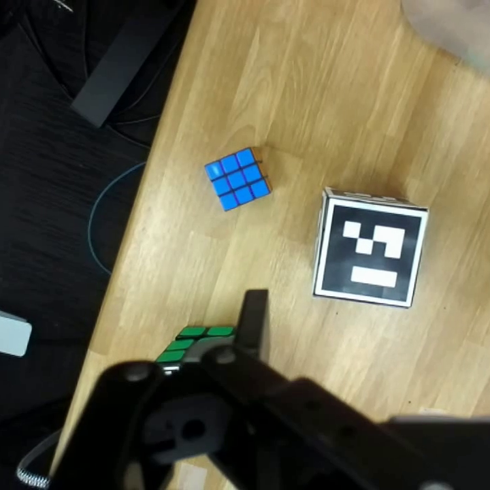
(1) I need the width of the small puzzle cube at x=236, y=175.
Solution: around 0.030 meters
